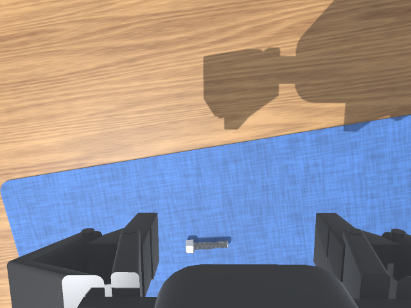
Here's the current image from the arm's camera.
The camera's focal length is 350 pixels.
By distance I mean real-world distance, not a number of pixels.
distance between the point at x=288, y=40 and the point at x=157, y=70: 9.3 cm
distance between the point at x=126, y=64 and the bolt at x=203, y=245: 14.3 cm
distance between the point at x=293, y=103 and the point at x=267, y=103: 1.8 cm
